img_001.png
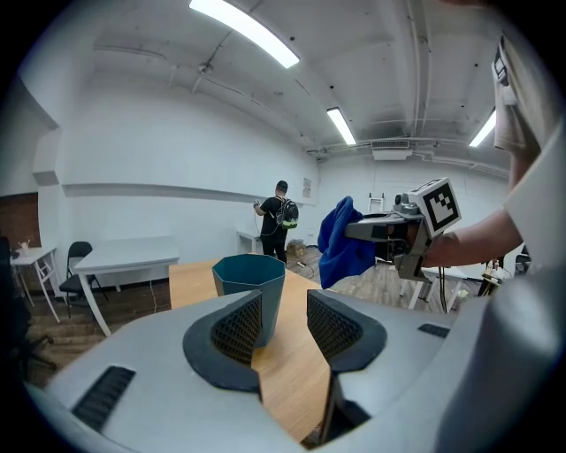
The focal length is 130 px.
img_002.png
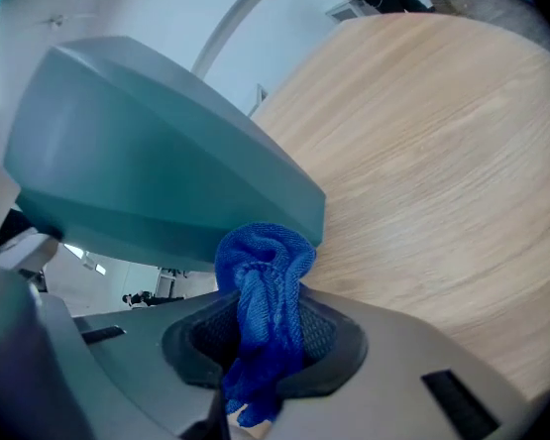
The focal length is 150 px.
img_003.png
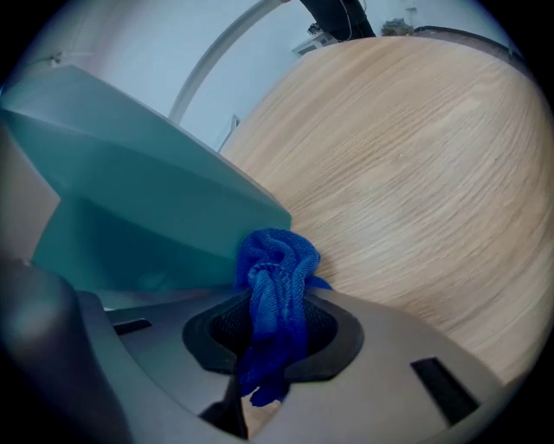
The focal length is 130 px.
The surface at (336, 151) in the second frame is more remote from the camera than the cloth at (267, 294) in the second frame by 0.13 m.
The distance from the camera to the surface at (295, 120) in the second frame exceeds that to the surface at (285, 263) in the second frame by 0.24 m.
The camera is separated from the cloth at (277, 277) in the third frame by 0.09 m.
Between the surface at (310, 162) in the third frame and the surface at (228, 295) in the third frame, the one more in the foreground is the surface at (228, 295) in the third frame.
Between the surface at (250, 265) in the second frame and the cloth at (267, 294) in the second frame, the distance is 0.02 m.
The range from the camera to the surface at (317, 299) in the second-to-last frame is 0.08 m.
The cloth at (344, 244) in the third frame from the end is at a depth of 0.22 m.
